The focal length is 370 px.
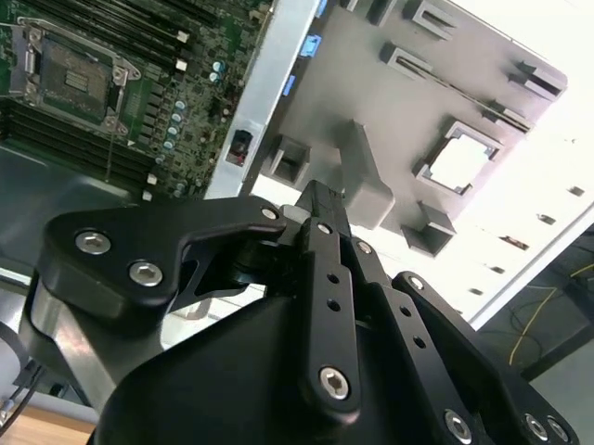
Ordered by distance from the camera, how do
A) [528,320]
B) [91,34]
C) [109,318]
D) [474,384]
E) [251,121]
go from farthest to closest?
1. [528,320]
2. [91,34]
3. [251,121]
4. [474,384]
5. [109,318]

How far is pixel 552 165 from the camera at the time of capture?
36.9 cm

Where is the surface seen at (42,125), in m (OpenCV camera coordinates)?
(-0.241, -0.090, 0.345)

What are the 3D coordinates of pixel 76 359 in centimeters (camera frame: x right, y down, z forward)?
(-4.2, 2.6, 6.9)

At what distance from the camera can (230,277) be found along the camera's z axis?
109mm

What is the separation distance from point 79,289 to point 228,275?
4.6 centimetres

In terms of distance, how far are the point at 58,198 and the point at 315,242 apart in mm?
319

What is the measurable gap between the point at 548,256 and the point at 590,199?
7.7 centimetres

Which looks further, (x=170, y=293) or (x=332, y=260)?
(x=332, y=260)

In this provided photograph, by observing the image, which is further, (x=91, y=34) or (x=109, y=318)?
(x=91, y=34)

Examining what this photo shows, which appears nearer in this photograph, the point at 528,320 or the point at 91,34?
the point at 91,34

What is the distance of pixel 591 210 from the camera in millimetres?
390

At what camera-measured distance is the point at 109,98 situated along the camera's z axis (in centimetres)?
32.9

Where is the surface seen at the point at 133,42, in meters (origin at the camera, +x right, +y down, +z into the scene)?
(-0.136, -0.150, 0.305)

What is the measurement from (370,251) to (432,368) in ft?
0.176

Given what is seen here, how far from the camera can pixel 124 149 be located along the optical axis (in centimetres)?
35.7

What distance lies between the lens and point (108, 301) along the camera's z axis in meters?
0.066

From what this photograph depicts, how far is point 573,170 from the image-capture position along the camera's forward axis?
1.215ft

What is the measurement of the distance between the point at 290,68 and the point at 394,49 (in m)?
0.162

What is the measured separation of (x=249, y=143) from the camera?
0.629 feet

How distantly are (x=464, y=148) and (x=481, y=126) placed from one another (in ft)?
0.090

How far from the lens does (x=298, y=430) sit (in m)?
0.060

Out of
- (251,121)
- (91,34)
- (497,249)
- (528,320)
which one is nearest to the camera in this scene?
(251,121)
